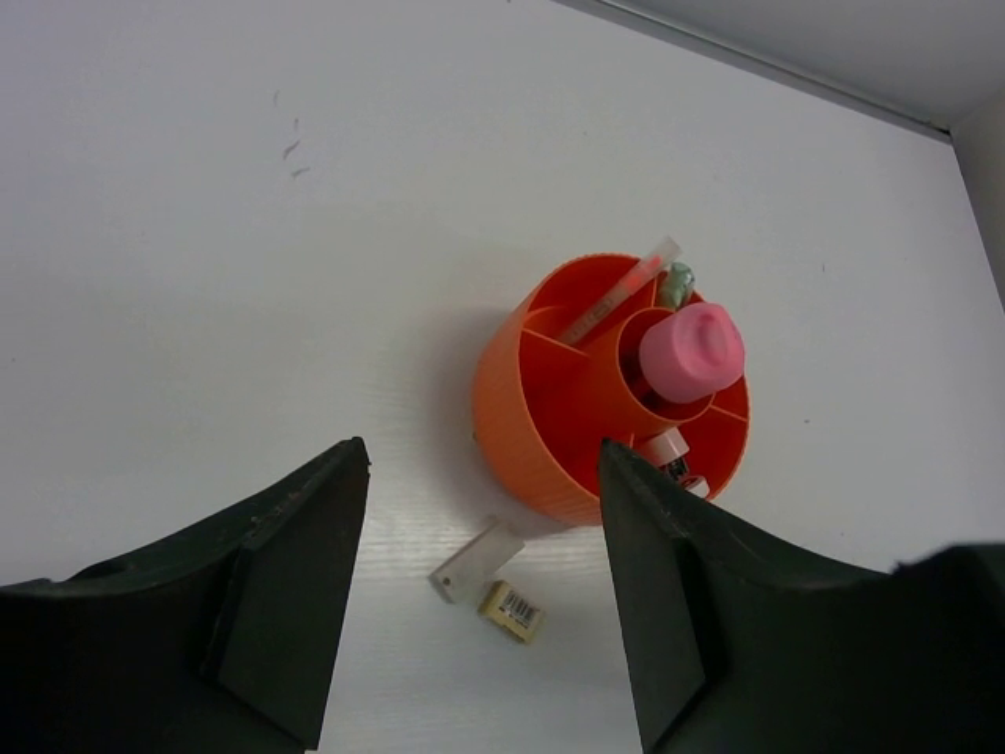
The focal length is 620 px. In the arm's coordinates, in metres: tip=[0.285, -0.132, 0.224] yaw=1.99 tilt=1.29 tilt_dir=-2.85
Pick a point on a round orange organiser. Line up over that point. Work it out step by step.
Round orange organiser: at (550, 399)
Going straight down, the gripper lands at: (333, 552)
Error right in the image ≈ 0.103 m
Error up in the image ≈ 0.082 m
Image right, in the arm's axes = (cos(yaw), sin(yaw)) = (cos(1.99), sin(1.99)) = (-0.407, 0.913)
Image up, in the arm's axes = (-sin(yaw), cos(yaw)) = (-0.913, -0.407)
Move = error right × image right + error up × image up = 0.103 × (-0.407, 0.913) + 0.082 × (-0.913, -0.407) = (-0.117, 0.061) m
Target = tip + move = (0.285, -0.132) + (-0.117, 0.061) = (0.168, -0.071) m
Length of the move = √((-0.117)² + 0.061²) = 0.132 m
Lined up before the move (within 0.02 m)? 0.132 ≥ 0.02, so no
